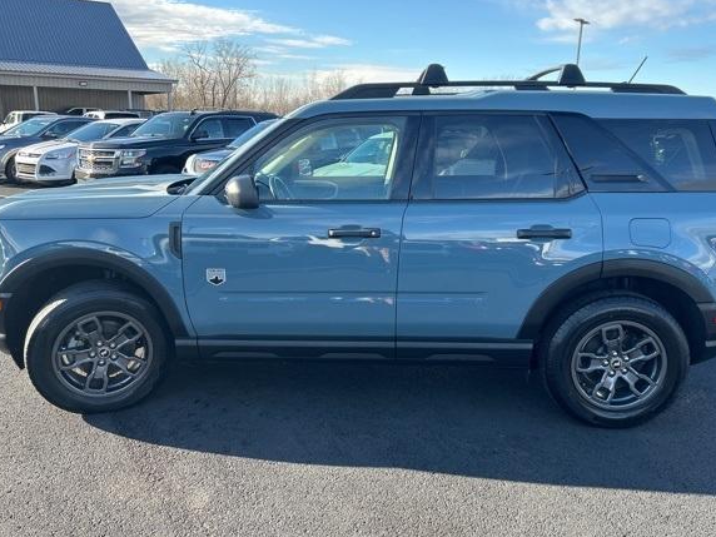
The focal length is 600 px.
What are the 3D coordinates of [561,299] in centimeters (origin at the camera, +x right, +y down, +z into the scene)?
(117, 18, 345)

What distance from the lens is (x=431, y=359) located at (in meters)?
3.55

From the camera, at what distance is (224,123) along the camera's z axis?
478 inches

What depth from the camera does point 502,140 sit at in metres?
3.46

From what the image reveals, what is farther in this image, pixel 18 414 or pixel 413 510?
pixel 18 414

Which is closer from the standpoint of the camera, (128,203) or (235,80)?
(128,203)

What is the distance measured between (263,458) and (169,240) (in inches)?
51.4

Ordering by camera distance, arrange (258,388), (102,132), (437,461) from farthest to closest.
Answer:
(102,132), (258,388), (437,461)

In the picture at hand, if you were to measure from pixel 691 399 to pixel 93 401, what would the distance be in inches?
149

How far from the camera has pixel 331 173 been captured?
370 centimetres

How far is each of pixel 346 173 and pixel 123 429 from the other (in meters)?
1.98

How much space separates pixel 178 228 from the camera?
3.41 meters

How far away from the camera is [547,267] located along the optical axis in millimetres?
3360

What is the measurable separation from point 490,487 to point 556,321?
3.49 feet

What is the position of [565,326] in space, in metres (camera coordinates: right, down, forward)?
(1.19, 0.33, 3.46)

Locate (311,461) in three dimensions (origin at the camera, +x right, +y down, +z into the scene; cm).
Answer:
(-25, 102, 320)

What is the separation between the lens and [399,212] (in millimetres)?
3368

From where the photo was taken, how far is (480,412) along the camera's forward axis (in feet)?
12.3

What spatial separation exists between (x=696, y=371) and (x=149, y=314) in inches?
151

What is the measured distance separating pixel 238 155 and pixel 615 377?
8.46 ft

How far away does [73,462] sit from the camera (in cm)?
315

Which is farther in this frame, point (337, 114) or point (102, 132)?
point (102, 132)

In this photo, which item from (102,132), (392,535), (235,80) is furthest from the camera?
(235,80)
